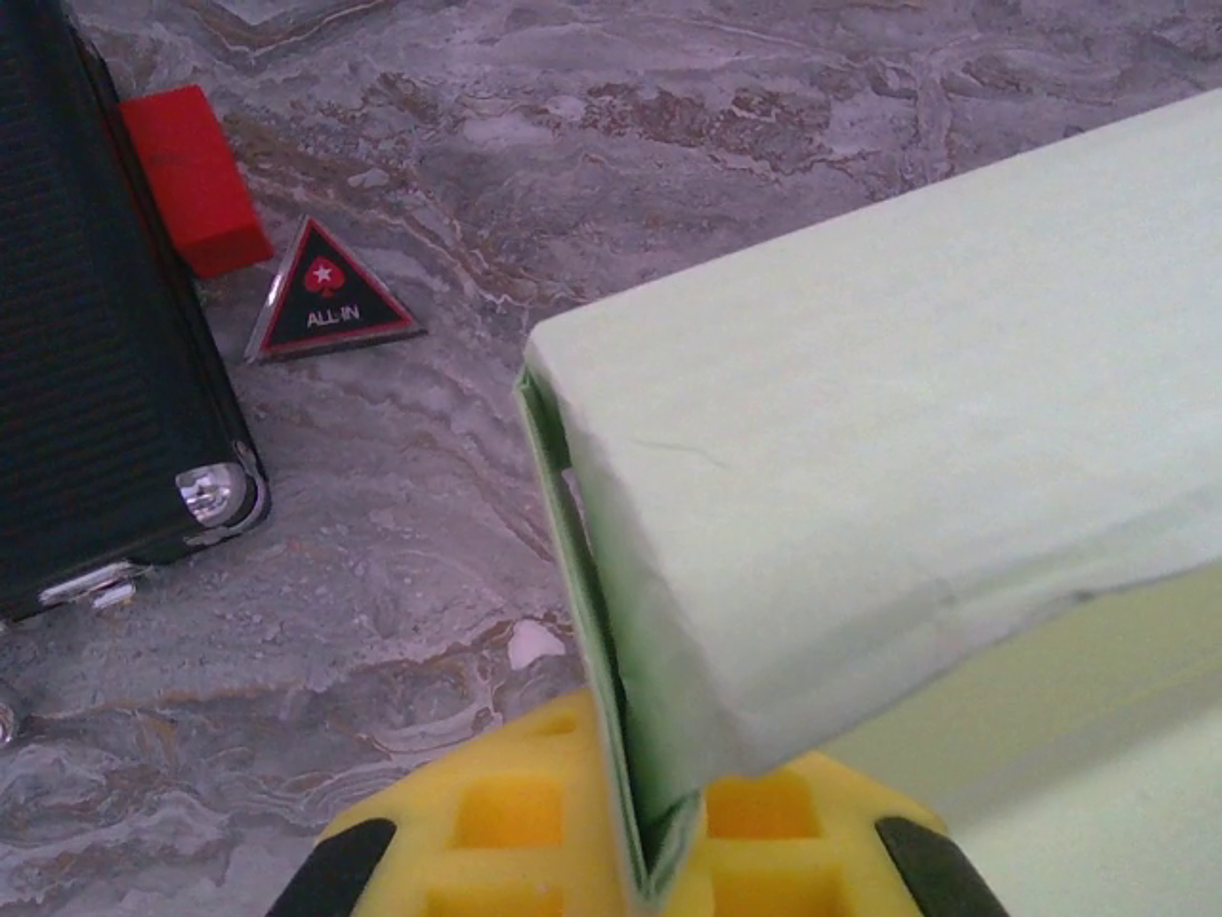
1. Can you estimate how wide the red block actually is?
0.031 m
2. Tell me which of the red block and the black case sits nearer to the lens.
the black case
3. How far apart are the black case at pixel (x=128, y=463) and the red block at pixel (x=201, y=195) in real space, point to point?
0.111 m
